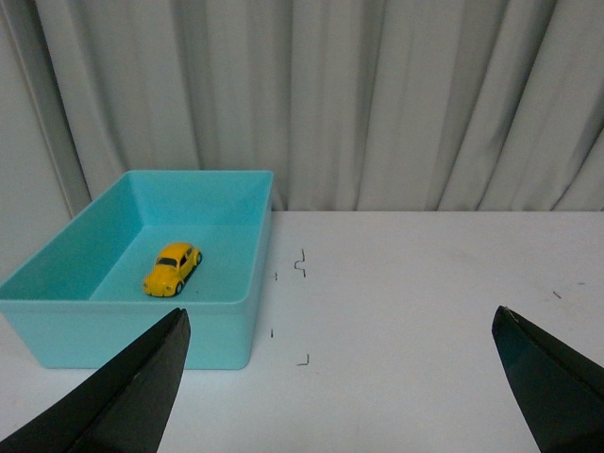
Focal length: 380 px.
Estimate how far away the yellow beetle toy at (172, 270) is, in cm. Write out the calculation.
Actual size ≈ 4.4 cm
Endpoints: (155, 261), (186, 278)
Apparent size = sqrt((186 - 155)^2 + (278 - 261)^2) = 35 px
Distance from the camera = focal length * actual size / apparent size = 380 * 4.4 / 35 = 47.8 cm
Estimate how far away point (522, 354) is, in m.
0.089
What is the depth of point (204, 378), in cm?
38.5
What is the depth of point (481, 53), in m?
0.537
